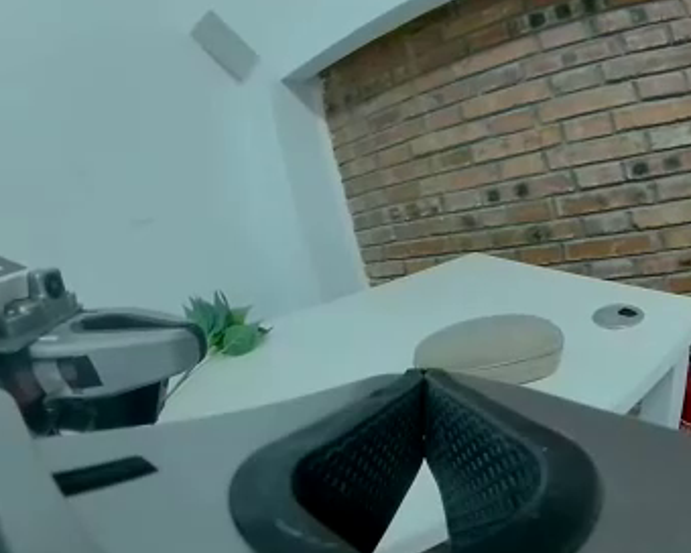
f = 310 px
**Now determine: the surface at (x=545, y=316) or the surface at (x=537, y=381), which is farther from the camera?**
The surface at (x=545, y=316) sits farther back.

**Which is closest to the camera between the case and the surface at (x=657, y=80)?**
The case.

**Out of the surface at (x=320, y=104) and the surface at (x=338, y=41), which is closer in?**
Closer: the surface at (x=338, y=41)

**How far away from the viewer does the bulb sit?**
I can't find the bulb in this picture.

